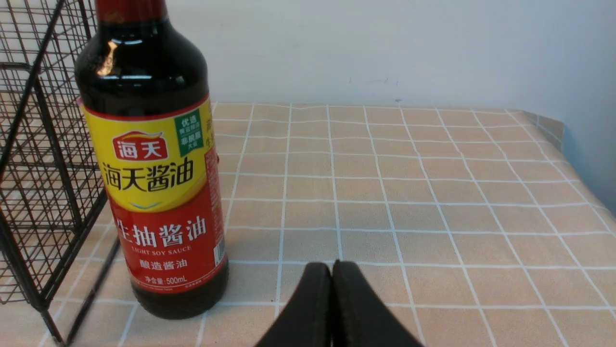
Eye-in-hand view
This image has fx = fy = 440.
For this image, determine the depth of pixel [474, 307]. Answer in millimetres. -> 323 millimetres.
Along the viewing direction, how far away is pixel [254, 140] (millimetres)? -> 514 millimetres.
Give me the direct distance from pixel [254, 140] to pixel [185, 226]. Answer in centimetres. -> 27.1 centimetres.
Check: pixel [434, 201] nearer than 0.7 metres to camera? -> Yes.
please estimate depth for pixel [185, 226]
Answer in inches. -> 10.0 inches.
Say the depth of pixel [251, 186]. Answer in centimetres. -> 43.9 centimetres.
